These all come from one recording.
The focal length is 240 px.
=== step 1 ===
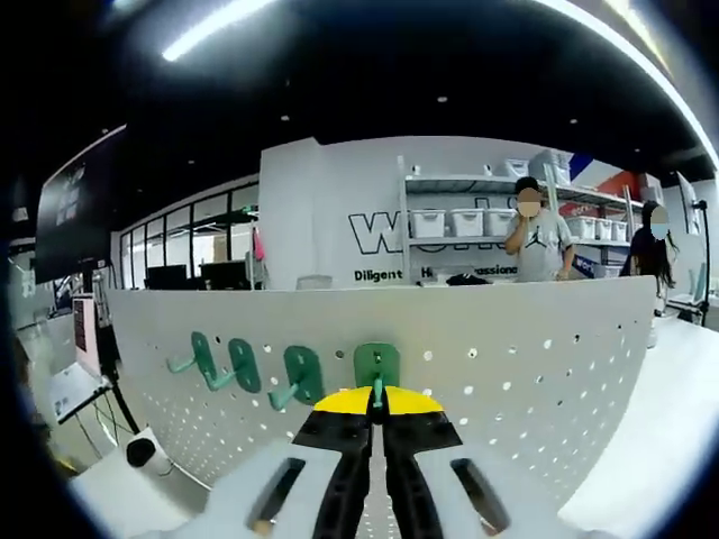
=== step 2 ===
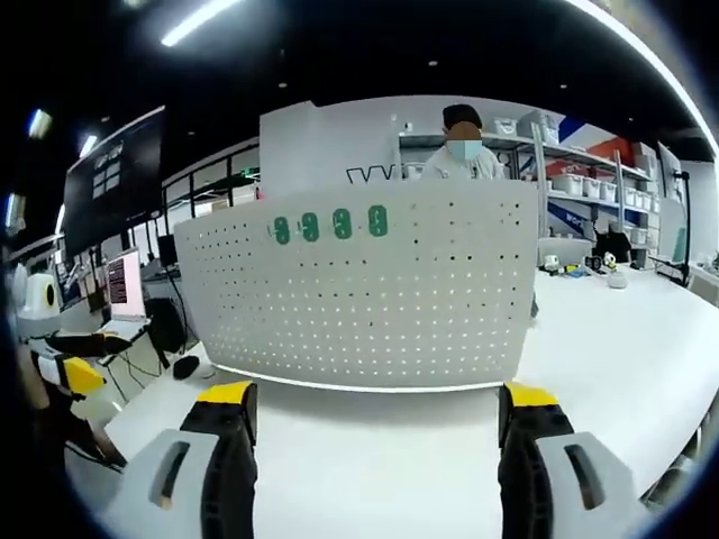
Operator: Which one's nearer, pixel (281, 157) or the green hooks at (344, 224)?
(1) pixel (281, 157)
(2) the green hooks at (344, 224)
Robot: (2) the green hooks at (344, 224)
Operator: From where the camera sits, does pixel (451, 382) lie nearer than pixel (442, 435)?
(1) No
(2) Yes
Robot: (1) No
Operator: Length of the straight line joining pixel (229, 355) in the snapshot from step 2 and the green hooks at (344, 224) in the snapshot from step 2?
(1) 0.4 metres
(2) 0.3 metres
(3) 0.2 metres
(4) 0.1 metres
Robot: (1) 0.4 metres
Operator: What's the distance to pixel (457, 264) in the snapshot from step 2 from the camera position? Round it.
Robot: 0.3 metres
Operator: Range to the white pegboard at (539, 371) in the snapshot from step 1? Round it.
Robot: 0.1 metres
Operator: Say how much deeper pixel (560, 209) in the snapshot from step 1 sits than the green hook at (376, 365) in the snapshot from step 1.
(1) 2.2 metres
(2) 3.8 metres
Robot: (1) 2.2 metres
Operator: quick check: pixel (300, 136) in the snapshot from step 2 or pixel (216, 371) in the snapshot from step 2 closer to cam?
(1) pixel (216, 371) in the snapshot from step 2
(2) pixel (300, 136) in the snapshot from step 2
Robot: (1) pixel (216, 371) in the snapshot from step 2
